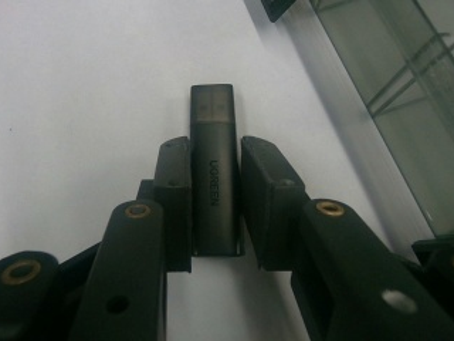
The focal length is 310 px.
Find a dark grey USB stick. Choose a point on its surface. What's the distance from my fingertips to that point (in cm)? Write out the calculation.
Where the fingertips would meet: at (218, 188), depth ≈ 11.2 cm
Dark grey USB stick: at (214, 121), depth ≈ 9.9 cm
Ahead = object depth - fingertip depth = 9.9 - 11.2 = -1.3 cm
Right of the fingertips ≈ -0.2 cm
Down from the fingertips ≈ -2.2 cm
Distance = √(ahead² + right² + down²) = √((-1.3)² + (-0.2)² + (-2.2)²) = 2.6 cm
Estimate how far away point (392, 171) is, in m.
0.107
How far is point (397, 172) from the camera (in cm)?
10.6
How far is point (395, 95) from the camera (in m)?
0.093
